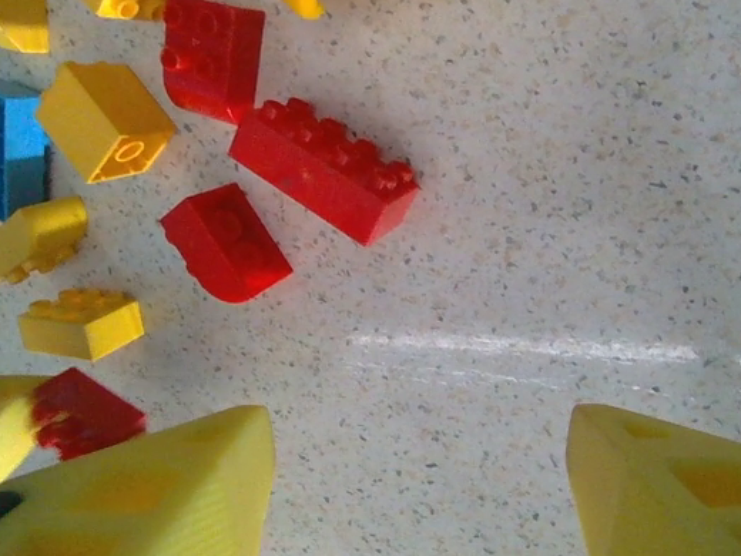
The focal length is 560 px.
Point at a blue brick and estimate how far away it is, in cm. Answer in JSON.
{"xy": [4, 144], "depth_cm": 25.8}
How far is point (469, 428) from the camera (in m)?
0.236
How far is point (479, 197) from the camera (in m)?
0.208
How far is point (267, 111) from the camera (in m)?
0.200
